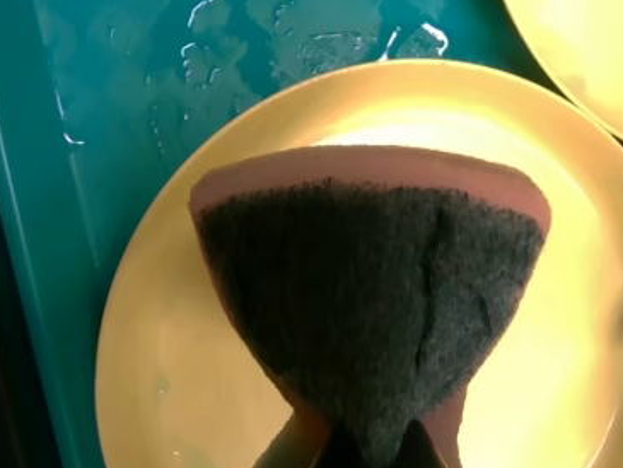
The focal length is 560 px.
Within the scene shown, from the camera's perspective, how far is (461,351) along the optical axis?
0.087 metres

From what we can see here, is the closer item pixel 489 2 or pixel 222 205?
pixel 222 205

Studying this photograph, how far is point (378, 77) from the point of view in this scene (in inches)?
6.33

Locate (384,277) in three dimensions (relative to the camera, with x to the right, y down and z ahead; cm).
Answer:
(1.1, 0.7, 8.2)

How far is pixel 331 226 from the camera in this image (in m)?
0.083

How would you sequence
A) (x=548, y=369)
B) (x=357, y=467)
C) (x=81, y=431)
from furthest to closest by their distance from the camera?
1. (x=548, y=369)
2. (x=81, y=431)
3. (x=357, y=467)

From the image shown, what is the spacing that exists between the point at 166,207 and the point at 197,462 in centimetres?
8.0

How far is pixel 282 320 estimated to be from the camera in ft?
0.284

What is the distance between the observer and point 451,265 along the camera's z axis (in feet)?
0.275

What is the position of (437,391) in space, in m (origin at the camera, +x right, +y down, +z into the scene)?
(0.020, 0.025, 0.087)

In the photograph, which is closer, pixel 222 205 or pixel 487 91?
pixel 222 205

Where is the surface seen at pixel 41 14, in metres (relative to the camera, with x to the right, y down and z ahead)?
(-0.076, -0.062, 0.168)

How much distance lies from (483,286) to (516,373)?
114 mm

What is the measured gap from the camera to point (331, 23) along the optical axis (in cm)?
17.5

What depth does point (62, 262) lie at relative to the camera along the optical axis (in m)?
0.166

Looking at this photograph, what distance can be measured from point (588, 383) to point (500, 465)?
0.139 feet

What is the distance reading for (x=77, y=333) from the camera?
16.8 cm

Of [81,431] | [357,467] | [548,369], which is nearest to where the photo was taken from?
[357,467]

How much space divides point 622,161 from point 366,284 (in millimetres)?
123

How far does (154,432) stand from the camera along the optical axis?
0.559ft

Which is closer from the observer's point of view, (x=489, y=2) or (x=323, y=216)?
(x=323, y=216)

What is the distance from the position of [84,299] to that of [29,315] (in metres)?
0.017

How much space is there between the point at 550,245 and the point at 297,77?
0.327 feet
